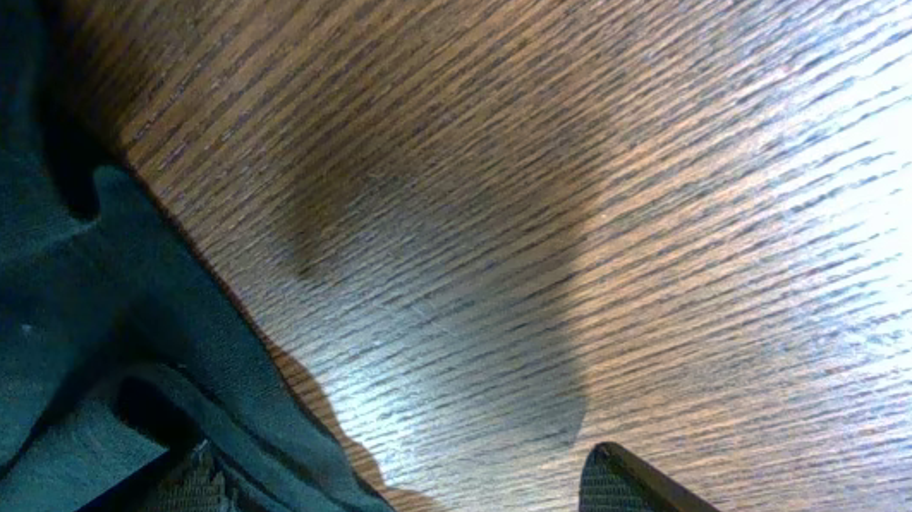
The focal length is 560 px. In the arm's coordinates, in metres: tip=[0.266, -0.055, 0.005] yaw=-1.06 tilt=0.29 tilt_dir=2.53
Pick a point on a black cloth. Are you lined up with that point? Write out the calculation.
Black cloth: at (38, 294)
Where the gripper would land: (420, 401)
Offset right in the picture ≈ -0.080 m
Offset up in the picture ≈ 0.014 m
Picture right, in the arm's axes = (cos(yaw), sin(yaw)) = (cos(-1.06), sin(-1.06)) = (0.489, -0.872)
Picture up, in the arm's axes = (-sin(yaw), cos(yaw)) = (0.872, 0.489)
Move = offset right × picture right + offset up × picture up = -0.080 × (0.489, -0.872) + 0.014 × (0.872, 0.489) = (-0.027, 0.077) m
Target = tip + move = (0.266, -0.055) + (-0.027, 0.077) = (0.239, 0.022) m
Distance to move = √((-0.027)² + 0.077²) = 0.082 m
Lined up (within 0.02 m)? 0.082 ≥ 0.02, so no
